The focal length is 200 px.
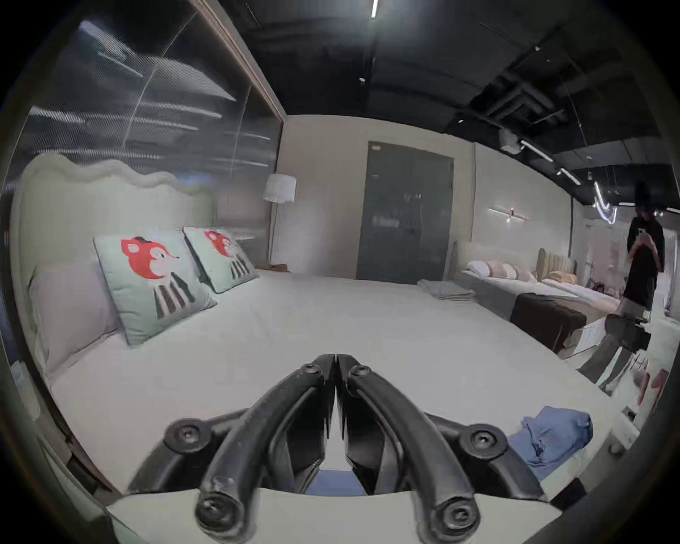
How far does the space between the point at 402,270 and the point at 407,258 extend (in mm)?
202

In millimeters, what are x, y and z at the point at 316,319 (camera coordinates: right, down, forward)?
(-90, 179, 741)

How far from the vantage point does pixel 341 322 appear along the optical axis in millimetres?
740

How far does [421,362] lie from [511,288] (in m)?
2.02

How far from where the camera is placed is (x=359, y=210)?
287.3 centimetres

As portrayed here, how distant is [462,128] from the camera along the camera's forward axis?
2552mm

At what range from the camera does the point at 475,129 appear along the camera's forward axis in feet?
8.31

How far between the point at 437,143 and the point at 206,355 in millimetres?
3754

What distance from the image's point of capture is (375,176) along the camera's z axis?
9.108 feet

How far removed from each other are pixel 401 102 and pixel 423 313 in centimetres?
284.5

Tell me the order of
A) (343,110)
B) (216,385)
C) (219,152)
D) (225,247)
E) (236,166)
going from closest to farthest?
(216,385), (225,247), (219,152), (236,166), (343,110)

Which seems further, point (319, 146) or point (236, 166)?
point (319, 146)

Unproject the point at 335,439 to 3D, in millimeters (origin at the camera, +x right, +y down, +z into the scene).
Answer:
(-9, 281, 260)

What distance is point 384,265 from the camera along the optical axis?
9.913ft

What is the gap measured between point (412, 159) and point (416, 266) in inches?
66.70

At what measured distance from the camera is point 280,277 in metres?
1.31

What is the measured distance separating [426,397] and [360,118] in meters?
3.53

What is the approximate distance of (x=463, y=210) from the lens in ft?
9.25

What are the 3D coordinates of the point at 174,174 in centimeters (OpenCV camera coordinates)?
(-107.2, -63.1, 90.4)

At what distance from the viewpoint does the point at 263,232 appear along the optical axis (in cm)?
260.8

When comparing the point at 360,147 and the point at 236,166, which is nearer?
the point at 236,166

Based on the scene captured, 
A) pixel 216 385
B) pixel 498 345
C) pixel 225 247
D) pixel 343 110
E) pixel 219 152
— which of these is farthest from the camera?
pixel 343 110

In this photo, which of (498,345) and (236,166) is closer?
(498,345)
